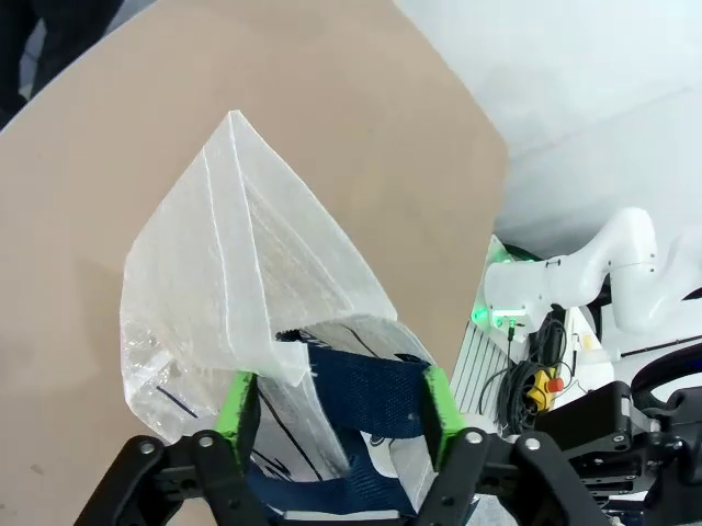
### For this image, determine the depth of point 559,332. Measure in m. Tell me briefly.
The camera sees point 559,332 at a depth of 1.013 m.

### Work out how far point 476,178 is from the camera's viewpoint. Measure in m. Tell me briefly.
Point 476,178 appears at a camera distance of 0.653 m.

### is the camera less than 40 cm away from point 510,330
no

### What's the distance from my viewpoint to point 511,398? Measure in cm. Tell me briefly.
The z-distance from the camera to point 511,398 is 82.4 cm.

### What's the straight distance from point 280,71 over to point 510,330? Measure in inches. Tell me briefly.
Point 280,71 and point 510,330 sit about 27.1 in from each other.

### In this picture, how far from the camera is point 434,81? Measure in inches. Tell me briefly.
The range from the camera to point 434,81 is 24.7 in.

